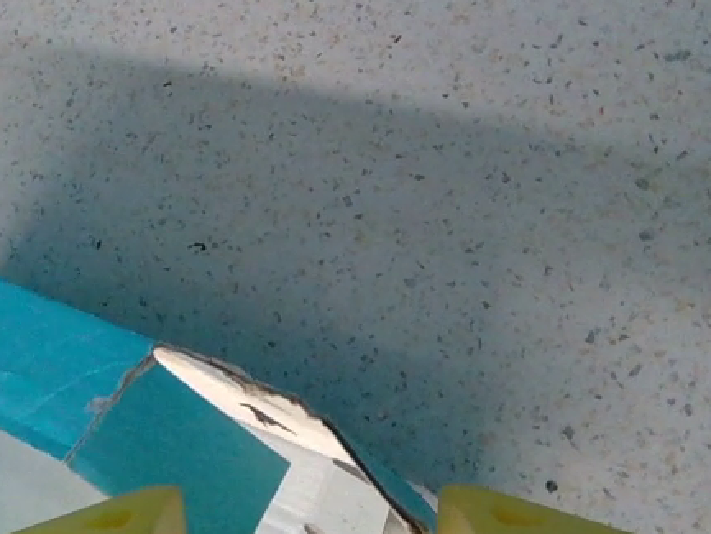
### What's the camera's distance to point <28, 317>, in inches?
Roughly 4.8 in

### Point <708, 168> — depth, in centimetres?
Roughly 21.3 cm

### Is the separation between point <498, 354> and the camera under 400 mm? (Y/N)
Y

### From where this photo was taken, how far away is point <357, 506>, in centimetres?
Roughly 22.5 cm

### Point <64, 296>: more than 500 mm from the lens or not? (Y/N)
N

